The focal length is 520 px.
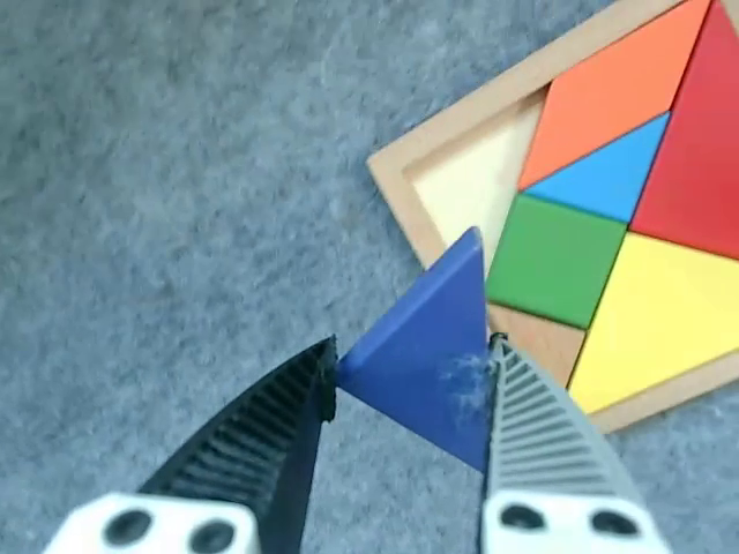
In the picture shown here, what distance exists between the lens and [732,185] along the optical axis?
155 mm

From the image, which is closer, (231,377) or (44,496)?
(231,377)

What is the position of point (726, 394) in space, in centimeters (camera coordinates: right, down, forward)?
(12.0, 3.9, 17.5)

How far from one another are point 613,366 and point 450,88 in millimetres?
106

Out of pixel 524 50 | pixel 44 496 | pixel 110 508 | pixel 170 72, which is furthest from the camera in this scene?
pixel 44 496

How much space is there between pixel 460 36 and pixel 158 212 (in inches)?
4.89

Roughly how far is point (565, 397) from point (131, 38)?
185 millimetres

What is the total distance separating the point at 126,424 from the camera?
0.710 ft

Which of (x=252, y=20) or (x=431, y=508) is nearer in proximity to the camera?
(x=252, y=20)

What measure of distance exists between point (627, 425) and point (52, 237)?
8.78 inches

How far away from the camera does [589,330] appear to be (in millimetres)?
170

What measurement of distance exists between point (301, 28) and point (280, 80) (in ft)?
0.060

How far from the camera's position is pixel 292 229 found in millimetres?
190

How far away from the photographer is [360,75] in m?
0.176

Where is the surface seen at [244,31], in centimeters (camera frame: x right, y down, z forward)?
(-4.3, -8.5, 18.0)

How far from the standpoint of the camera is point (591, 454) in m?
0.086

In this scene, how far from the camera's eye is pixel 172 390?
8.27 inches

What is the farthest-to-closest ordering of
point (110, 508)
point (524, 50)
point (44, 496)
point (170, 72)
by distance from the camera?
point (44, 496) > point (170, 72) > point (524, 50) > point (110, 508)

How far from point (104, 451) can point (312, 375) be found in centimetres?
15.6

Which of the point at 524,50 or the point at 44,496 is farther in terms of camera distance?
the point at 44,496

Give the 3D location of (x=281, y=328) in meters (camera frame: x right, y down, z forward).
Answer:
(-0.034, 0.019, 0.198)

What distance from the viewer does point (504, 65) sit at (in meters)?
0.168

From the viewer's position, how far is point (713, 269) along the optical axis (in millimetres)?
160
